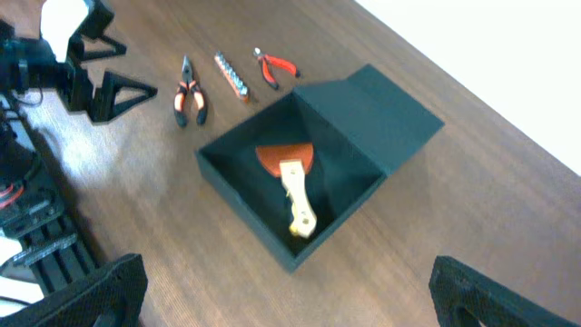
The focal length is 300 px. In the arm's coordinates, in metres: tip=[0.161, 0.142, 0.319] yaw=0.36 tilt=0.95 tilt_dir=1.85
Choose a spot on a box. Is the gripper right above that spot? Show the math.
Box: pixel (368, 126)
Going straight down, the gripper lands at: (256, 313)
Offset right in the picture ~ 0.164 m
Offset up in the picture ~ 0.276 m
Picture right, in the arm's axes = (cos(yaw), sin(yaw)) = (cos(0.36), sin(0.36)) = (0.936, 0.352)
Picture up, in the arm's axes = (-sin(yaw), cos(yaw)) = (-0.352, 0.936)
Move = offset right * picture right + offset up * picture up = 0.164 * (0.936, 0.352) + 0.276 * (-0.352, 0.936) = (0.056, 0.316) m
Target = tip + move = (0.161, 0.142) + (0.056, 0.316) = (0.217, 0.458) m
Length of the move = sqrt(0.056**2 + 0.316**2) = 0.321 m
Lined up (within 0.02 m)? 0.321 >= 0.02, so no
